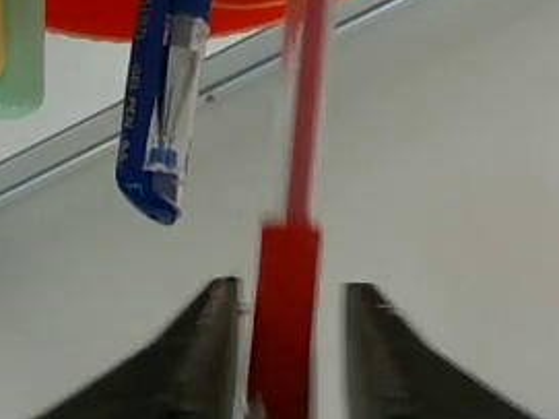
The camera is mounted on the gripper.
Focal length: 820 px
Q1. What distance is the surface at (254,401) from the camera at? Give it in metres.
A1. About 0.115 m from the camera.

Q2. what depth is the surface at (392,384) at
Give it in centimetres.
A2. Looks like 9.0 cm.

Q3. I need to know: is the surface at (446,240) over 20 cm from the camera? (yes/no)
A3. yes

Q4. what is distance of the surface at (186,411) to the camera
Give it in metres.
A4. 0.081 m.

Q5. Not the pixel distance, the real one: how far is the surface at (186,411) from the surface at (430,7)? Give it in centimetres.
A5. I'd say 42.0 cm.

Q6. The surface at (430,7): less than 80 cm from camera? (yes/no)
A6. yes

